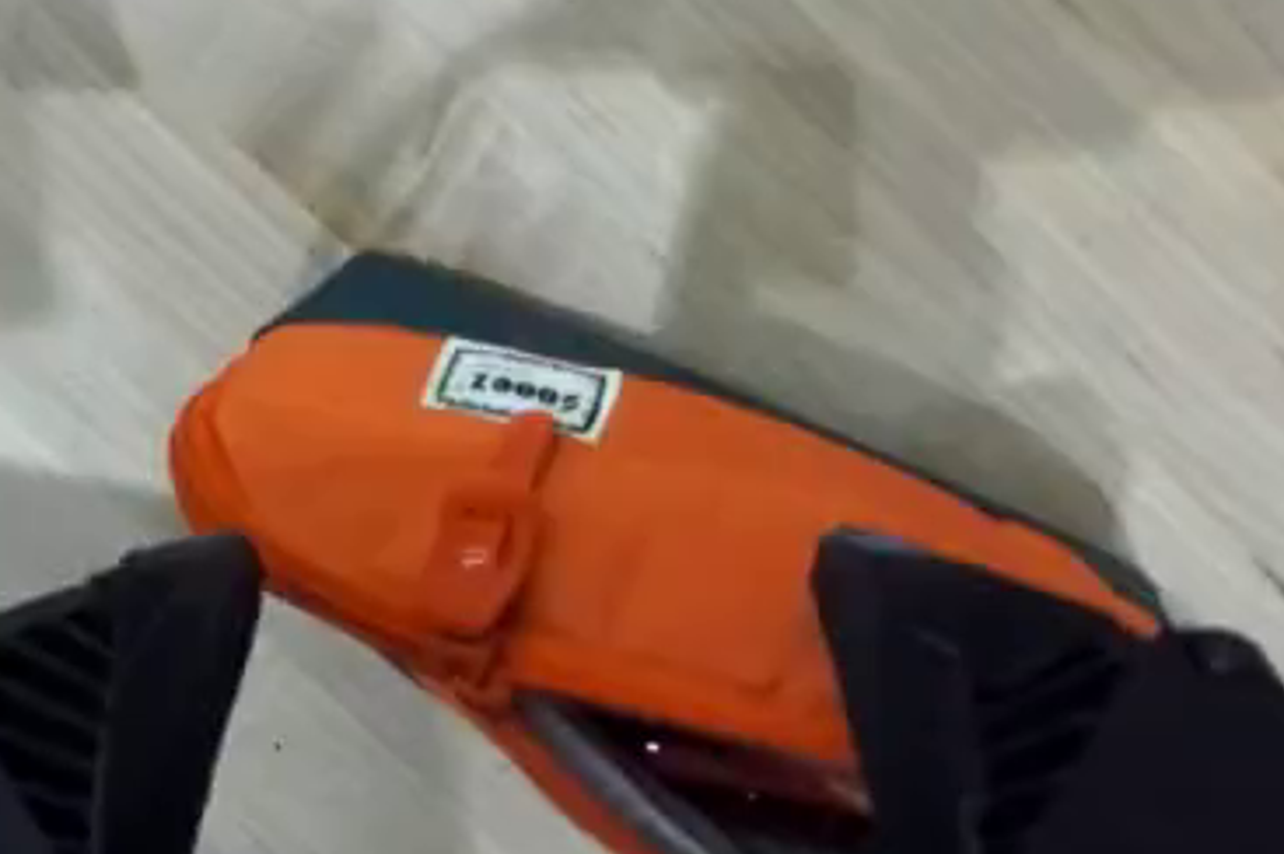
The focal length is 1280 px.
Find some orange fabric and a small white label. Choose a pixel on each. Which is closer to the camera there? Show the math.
Orange fabric: at (638, 533), depth ≈ 22.9 cm
Small white label: at (491, 383), depth ≈ 25.8 cm
Depths: 22.9 < 25.8
Closer: orange fabric
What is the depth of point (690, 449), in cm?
24.9
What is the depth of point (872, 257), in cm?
28.3
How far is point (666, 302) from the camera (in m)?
0.292
